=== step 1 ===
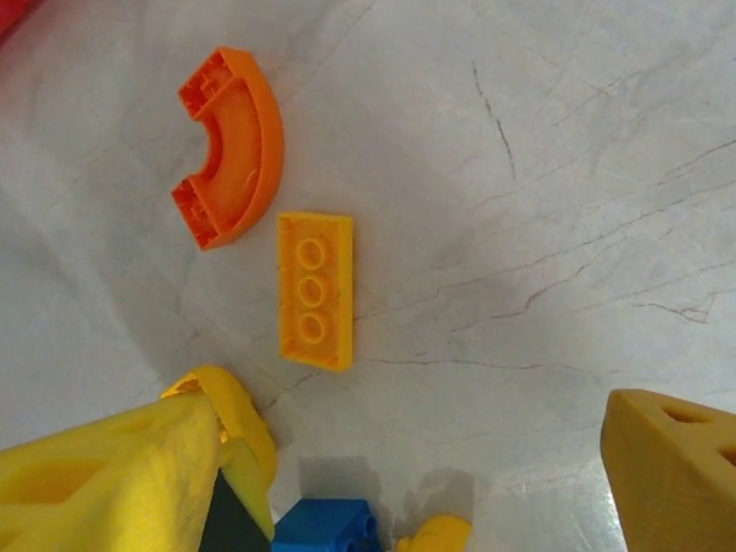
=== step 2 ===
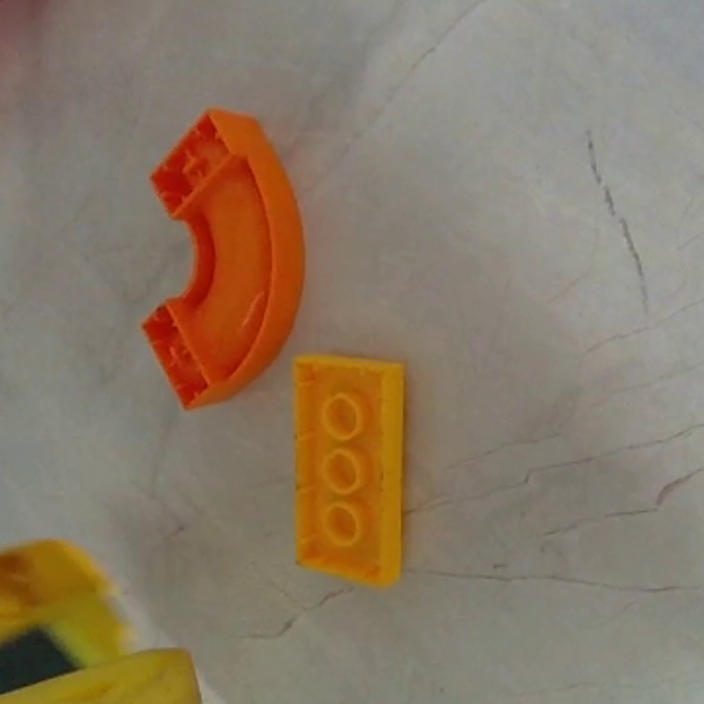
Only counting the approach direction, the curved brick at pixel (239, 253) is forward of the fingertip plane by 152 millimetres.
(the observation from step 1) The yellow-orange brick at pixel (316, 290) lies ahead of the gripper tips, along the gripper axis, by 129 millimetres.
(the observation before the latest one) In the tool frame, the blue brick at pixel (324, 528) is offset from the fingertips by 34 millimetres left, 151 millimetres down and 83 millimetres forward.
